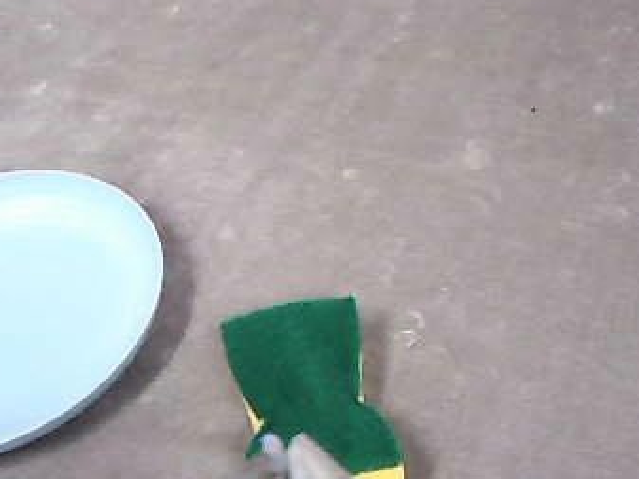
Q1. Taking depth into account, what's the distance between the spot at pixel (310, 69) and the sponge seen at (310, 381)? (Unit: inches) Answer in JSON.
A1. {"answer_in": 11.3}

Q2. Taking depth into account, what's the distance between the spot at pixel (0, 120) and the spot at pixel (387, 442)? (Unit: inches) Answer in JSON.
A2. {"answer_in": 15.4}

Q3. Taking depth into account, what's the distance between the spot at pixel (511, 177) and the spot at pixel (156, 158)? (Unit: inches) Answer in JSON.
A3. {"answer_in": 8.8}

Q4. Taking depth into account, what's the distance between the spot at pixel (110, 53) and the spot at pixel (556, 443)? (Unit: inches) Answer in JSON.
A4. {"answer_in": 17.1}

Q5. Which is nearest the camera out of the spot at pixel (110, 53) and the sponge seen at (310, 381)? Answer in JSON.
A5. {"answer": "sponge seen at (310, 381)"}

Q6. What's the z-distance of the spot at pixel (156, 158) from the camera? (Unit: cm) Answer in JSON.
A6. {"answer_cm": 55.5}

